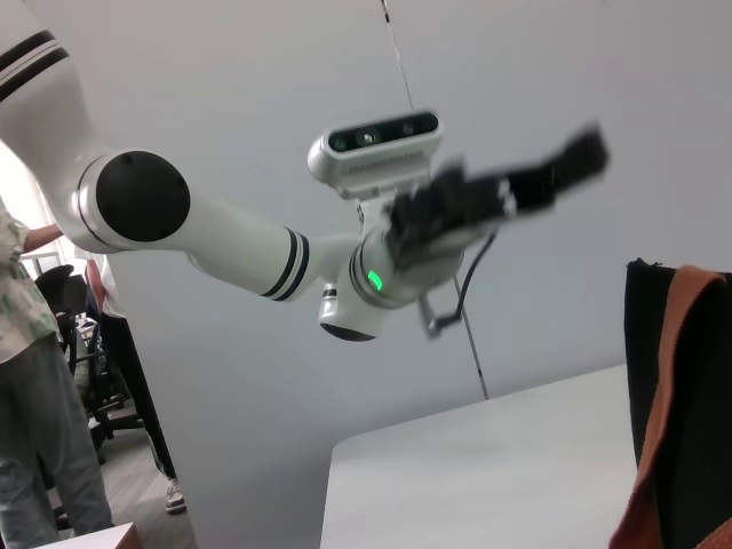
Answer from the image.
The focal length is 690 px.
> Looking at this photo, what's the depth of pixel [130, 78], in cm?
82.1 cm.
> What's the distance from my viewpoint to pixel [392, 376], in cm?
86.0 cm.
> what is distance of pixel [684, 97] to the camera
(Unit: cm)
81.4 cm.
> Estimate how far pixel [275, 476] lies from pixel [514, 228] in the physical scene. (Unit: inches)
16.9 in.
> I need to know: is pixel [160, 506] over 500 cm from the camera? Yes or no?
No.
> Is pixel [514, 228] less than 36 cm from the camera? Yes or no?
No.
